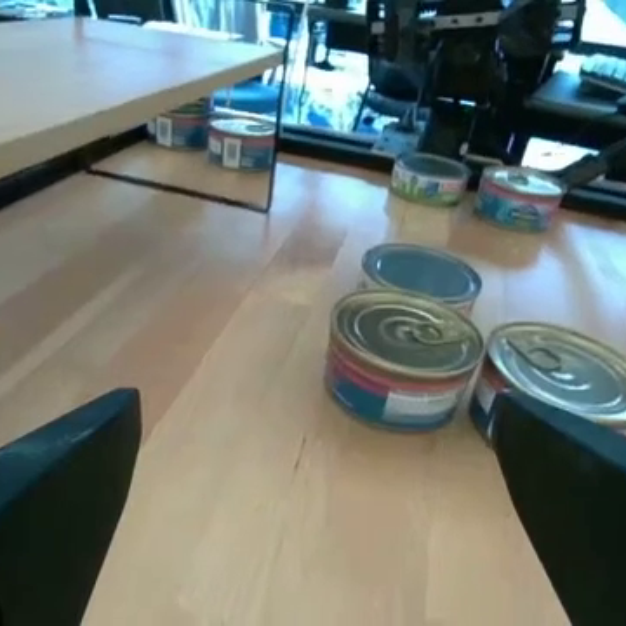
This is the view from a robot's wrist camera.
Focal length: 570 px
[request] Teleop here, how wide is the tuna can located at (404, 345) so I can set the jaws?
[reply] 74 millimeters
